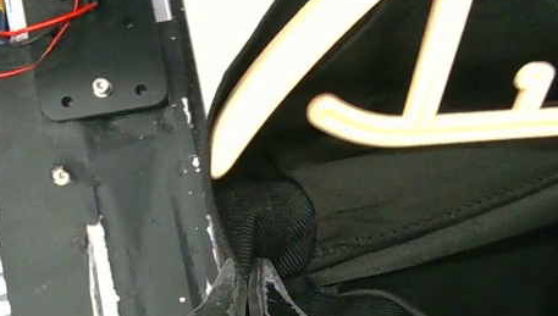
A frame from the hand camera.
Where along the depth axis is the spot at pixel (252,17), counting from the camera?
about 13 in
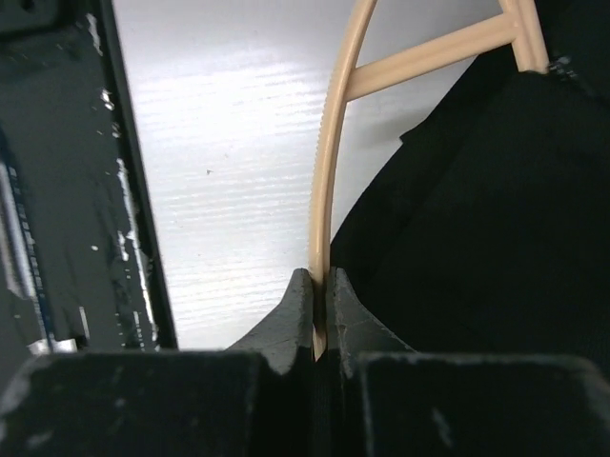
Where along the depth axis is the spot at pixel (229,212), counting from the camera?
about 8 in
